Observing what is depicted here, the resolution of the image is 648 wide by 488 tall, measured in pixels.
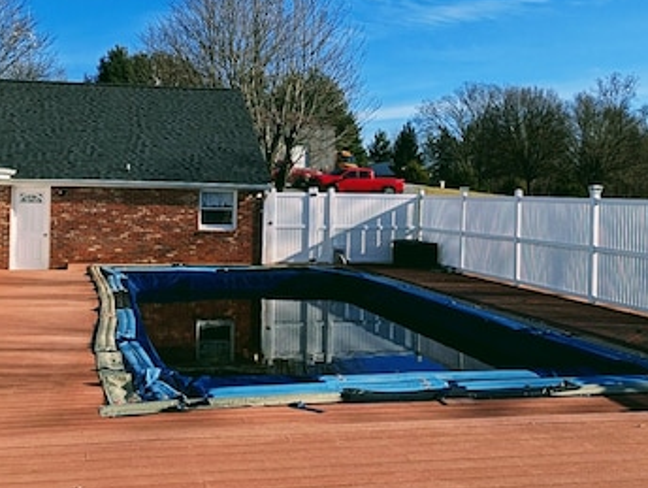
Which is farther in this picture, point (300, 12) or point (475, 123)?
point (475, 123)

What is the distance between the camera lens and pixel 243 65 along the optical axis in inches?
1265

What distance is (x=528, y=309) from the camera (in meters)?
11.8

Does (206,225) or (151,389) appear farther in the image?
(206,225)

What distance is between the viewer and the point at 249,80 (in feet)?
105

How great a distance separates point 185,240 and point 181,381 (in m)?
12.3

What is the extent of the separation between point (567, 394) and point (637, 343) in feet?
9.75

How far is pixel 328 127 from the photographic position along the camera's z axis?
3295 centimetres

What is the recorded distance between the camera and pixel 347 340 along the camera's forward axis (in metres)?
13.0

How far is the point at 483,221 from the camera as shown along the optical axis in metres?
16.4

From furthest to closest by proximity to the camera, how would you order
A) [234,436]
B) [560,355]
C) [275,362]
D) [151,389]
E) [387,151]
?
1. [387,151]
2. [275,362]
3. [560,355]
4. [151,389]
5. [234,436]

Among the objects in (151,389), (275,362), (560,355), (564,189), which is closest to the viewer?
(151,389)

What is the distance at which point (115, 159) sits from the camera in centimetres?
1864

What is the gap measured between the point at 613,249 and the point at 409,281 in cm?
469

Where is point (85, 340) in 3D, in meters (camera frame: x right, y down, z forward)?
(-2.76, 1.11, 8.59)

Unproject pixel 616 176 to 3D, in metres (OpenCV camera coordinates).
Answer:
(15.54, -3.68, 42.22)

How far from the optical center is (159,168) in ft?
60.9

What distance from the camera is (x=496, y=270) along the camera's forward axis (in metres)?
15.9

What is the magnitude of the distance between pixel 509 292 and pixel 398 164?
153 feet

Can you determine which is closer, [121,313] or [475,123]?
[121,313]

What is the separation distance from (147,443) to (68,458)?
509mm

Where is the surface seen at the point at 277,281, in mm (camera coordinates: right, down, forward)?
(-1123, 892, 18152)

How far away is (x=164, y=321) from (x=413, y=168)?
42373 millimetres
